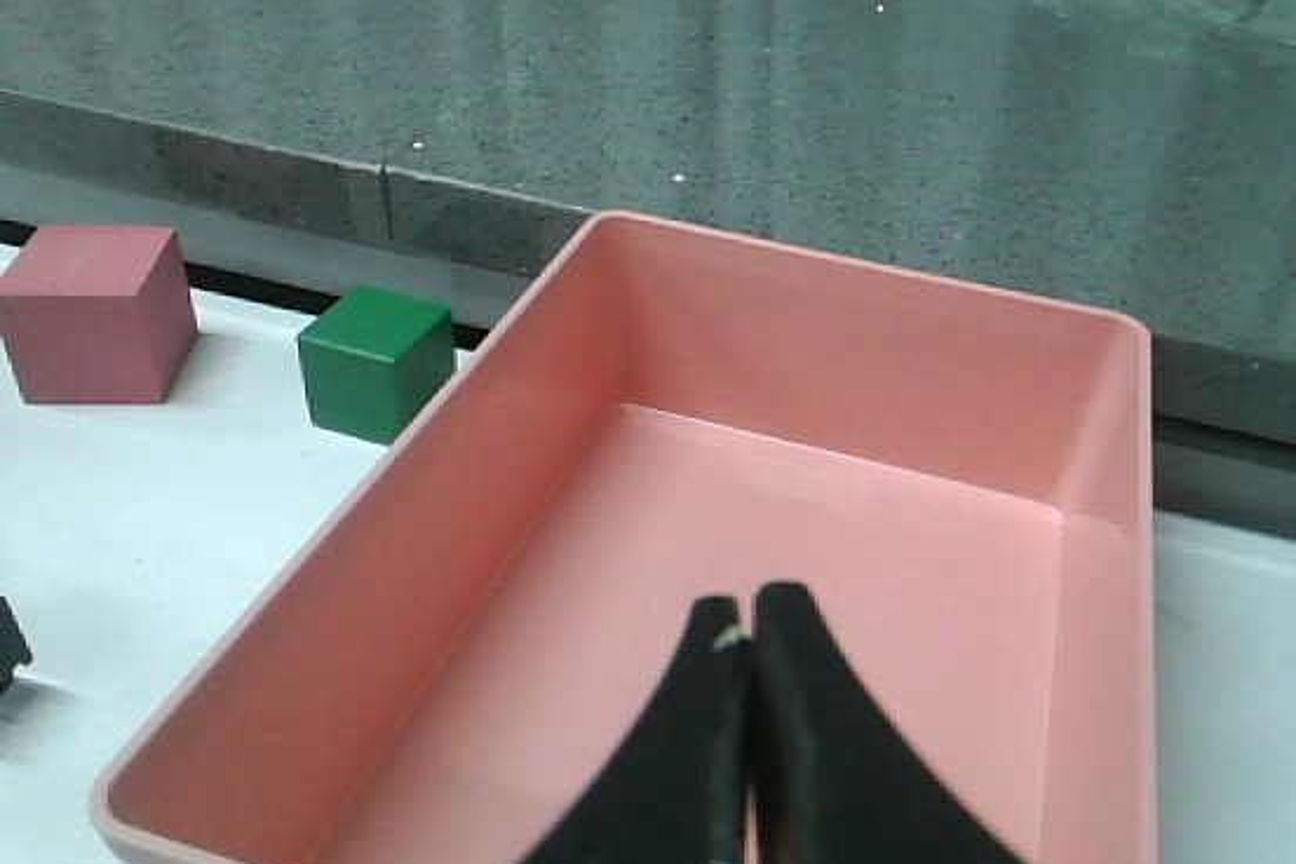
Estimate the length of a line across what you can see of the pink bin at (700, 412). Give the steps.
Real size ~ 25.3 cm
Opposite edges: (273, 586), (1148, 575)
Size in the image = sqrt((1148 - 273)**2 + (586 - 575)**2) = 875 px
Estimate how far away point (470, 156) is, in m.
0.545
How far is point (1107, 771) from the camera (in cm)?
31.9
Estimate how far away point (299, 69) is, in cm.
61.1
